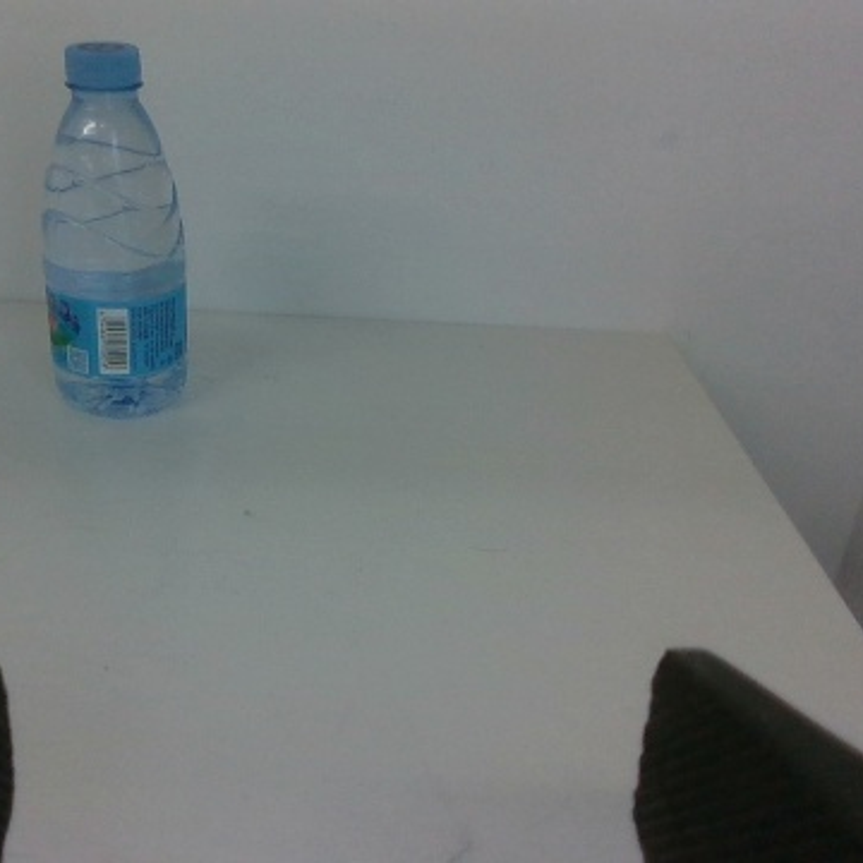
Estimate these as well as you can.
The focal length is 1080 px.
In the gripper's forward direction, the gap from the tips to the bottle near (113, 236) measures 15.1 inches.
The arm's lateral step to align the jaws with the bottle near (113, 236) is 3.2 inches left.
